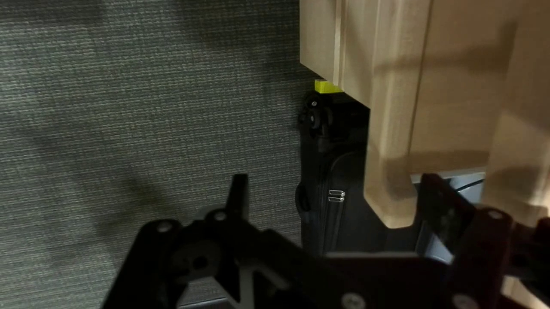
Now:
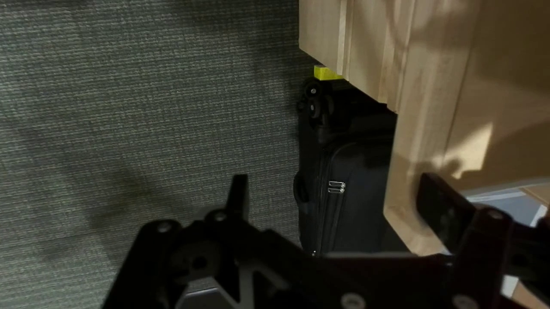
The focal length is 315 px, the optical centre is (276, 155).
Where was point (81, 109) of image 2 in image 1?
[93, 120]
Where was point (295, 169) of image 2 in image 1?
[297, 180]
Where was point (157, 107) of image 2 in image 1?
[164, 118]
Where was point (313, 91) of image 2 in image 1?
[313, 103]
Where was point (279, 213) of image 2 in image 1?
[281, 223]
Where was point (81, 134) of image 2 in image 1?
[92, 144]
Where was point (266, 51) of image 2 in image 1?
[269, 66]
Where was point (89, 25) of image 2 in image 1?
[103, 41]
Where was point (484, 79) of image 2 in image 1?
[438, 76]
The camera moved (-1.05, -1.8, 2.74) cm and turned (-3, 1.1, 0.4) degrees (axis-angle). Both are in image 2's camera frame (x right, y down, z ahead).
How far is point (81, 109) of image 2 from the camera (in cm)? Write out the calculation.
In image 1: (93, 120)
Lens distortion: small
Corrected for the turn = (93, 120) rotated by (3, -1.1, -0.4) degrees = (83, 104)
Disparity in y = 104 - 109 = -5 px, too small to triangulate
Depth by eye ≈ 78.5 cm
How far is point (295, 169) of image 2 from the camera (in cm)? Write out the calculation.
In image 1: (297, 180)
Lens distortion: small
Corrected for the turn = (297, 180) rotated by (3, -1.1, -0.4) degrees = (291, 163)
Disparity in y = 163 - 169 = -6 px, too small to triangulate
Depth by eye ≈ 98.7 cm
